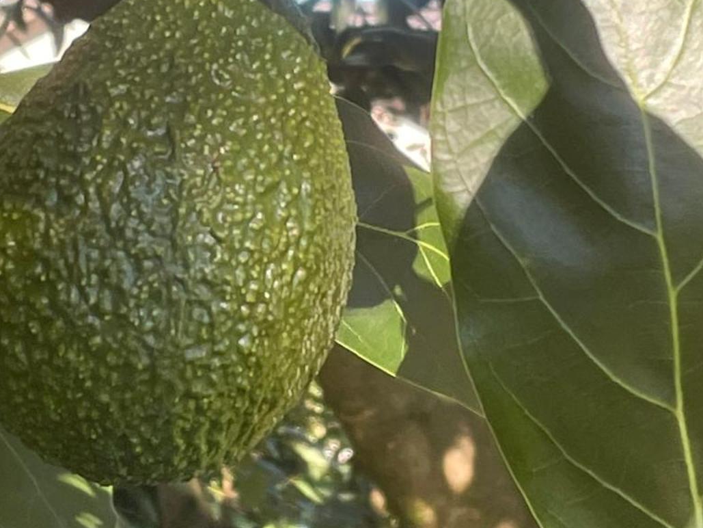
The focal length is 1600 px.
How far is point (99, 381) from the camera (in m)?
0.315
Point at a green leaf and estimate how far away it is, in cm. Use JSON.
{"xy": [399, 267], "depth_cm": 39.4}
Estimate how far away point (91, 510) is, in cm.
44.8
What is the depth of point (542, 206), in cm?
30.6
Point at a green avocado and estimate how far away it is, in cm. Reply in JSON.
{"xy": [158, 236], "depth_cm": 31.6}
